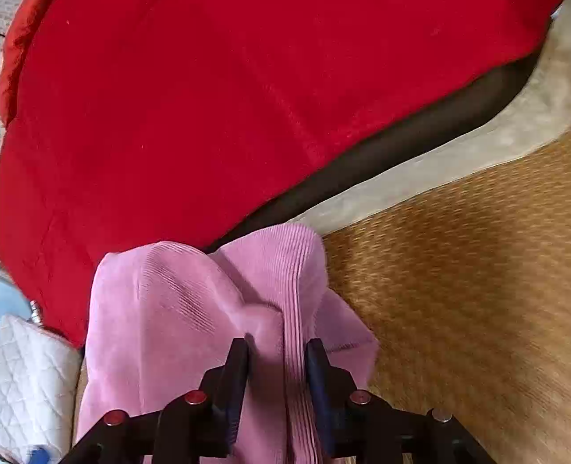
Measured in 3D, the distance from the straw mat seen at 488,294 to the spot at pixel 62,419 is 0.813 m.
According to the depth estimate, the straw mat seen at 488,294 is 0.106 m from the camera.
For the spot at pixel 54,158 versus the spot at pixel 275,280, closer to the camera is the spot at pixel 275,280.
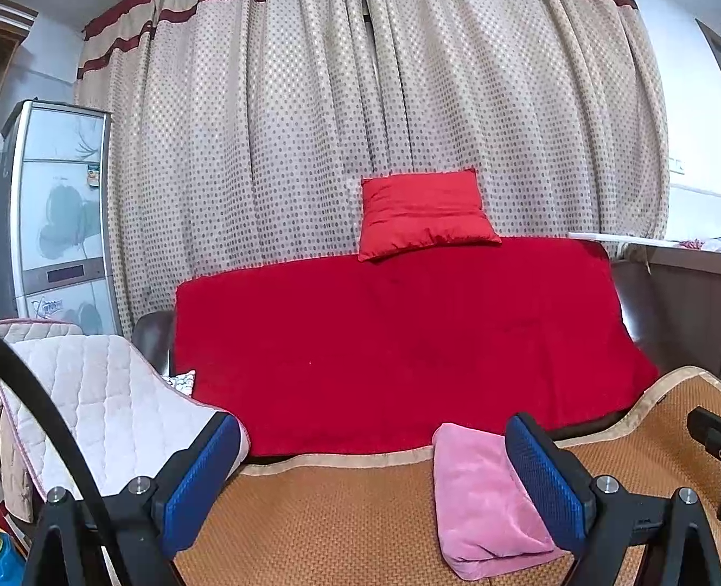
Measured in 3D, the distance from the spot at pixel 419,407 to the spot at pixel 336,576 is 0.441 m.
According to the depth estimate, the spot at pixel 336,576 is 0.346 m from the camera.
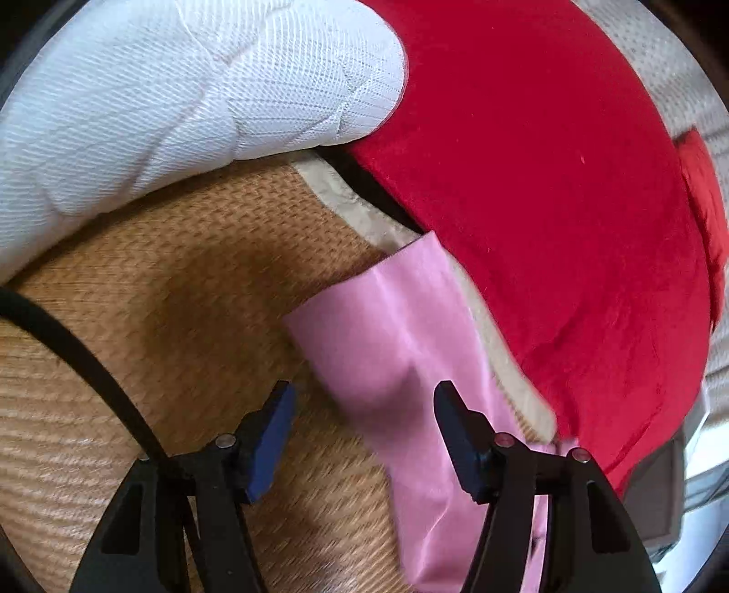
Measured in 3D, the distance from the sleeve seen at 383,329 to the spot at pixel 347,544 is 0.104 m.
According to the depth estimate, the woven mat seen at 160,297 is 0.095 m from the camera.
